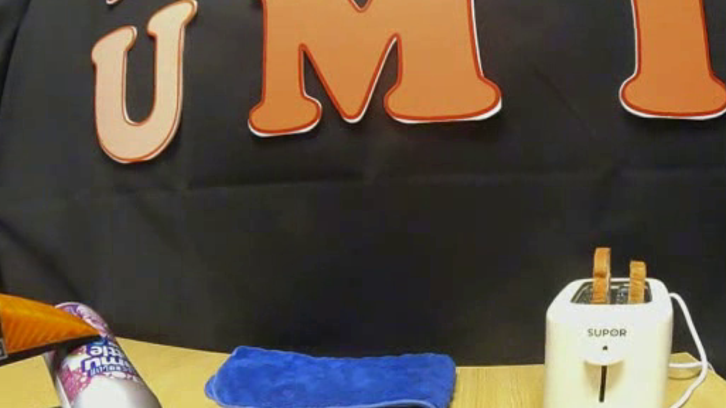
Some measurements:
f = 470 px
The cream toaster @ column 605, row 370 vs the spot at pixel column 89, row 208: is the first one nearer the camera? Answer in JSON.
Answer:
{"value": true}
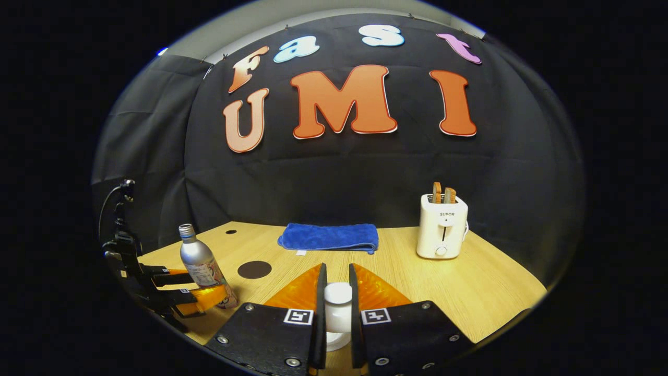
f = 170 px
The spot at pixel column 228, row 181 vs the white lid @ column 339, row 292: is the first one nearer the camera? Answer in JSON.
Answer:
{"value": false}
